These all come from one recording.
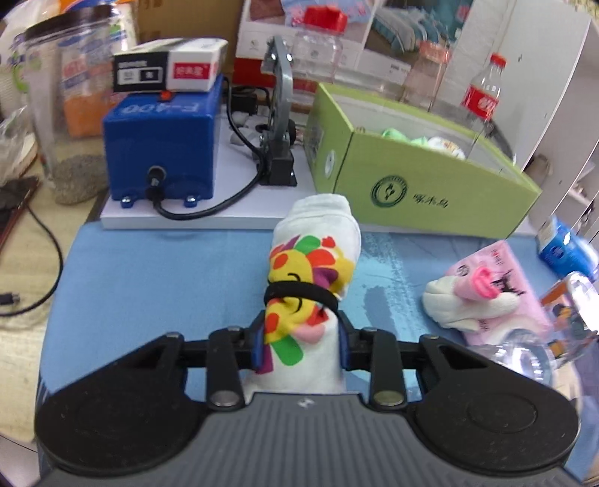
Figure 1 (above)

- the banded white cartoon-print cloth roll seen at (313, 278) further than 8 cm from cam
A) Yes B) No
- A
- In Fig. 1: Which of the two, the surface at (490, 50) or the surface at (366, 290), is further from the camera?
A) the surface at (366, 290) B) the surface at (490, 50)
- B
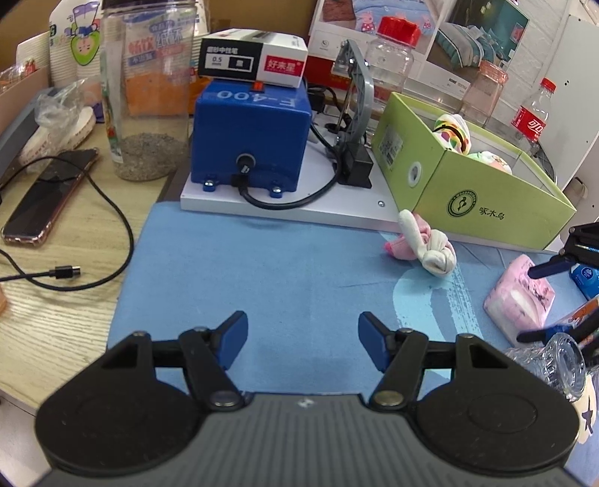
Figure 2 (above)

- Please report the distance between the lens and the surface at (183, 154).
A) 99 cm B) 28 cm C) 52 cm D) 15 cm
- B
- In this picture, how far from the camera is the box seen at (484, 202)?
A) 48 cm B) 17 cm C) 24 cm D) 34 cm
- C
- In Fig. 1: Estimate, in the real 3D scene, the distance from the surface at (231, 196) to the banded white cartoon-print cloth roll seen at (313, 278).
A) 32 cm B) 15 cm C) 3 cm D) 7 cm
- B
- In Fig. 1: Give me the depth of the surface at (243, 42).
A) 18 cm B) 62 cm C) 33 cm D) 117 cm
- C
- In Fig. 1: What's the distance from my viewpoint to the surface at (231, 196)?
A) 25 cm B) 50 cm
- A
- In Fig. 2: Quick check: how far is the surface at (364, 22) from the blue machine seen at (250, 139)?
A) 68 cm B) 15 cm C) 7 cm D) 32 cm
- D
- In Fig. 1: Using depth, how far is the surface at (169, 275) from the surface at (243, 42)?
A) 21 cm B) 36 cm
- B
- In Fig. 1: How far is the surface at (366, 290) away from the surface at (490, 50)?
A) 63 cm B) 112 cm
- A
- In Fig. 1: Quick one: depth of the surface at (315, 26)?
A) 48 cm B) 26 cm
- B
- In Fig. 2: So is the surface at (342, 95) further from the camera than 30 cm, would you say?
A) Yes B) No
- A
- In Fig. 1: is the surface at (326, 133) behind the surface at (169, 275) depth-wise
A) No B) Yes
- B
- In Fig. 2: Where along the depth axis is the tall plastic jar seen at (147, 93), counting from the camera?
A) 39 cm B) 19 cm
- B
